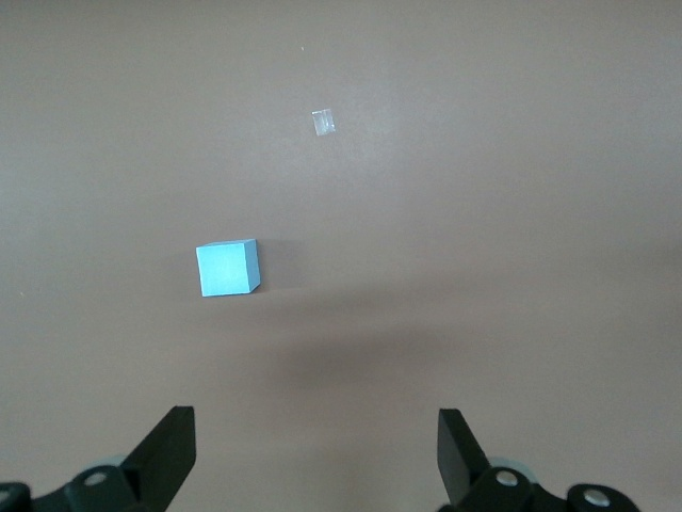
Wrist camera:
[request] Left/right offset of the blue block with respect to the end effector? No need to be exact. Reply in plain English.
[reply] From here, 13 cm to the left.
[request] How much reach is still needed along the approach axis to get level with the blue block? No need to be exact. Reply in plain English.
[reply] About 34 cm along the axis.
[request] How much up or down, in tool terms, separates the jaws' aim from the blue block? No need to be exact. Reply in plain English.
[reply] Jog 3 cm up.
